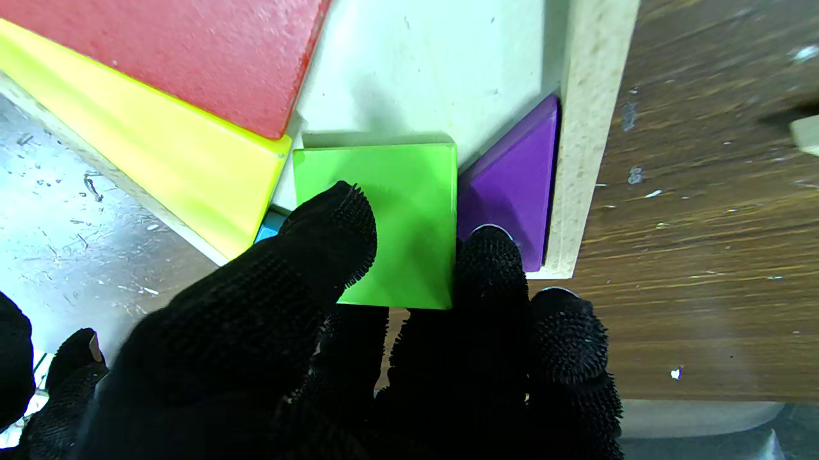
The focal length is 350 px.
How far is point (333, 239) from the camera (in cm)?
7.6
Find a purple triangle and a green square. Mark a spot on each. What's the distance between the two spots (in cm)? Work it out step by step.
Purple triangle: at (512, 185), depth ≈ 9.7 cm
Green square: at (390, 211), depth ≈ 10.8 cm
Offset across the image ≈ 3.5 cm
Depth offset = 10.8 − 9.7 = 1.1 cm
Straight-line distance = √(offset across the image² + depth offset²) = √(3.5² + 1.1²) = 3.7 cm
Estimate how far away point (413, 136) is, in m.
0.10
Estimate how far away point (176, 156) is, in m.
0.11
